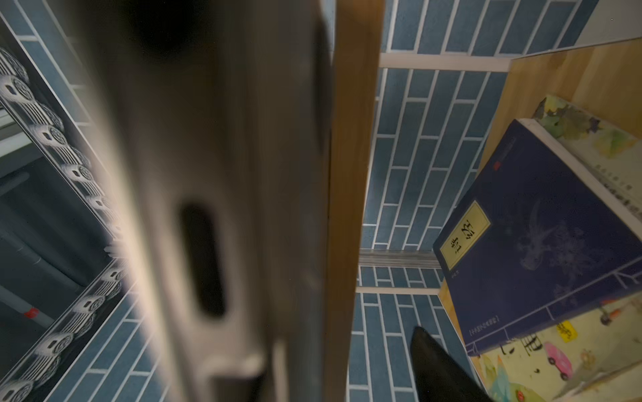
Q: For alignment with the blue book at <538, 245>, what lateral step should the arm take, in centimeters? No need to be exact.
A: 16 to the right
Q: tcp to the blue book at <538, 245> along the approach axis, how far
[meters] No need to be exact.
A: 0.08
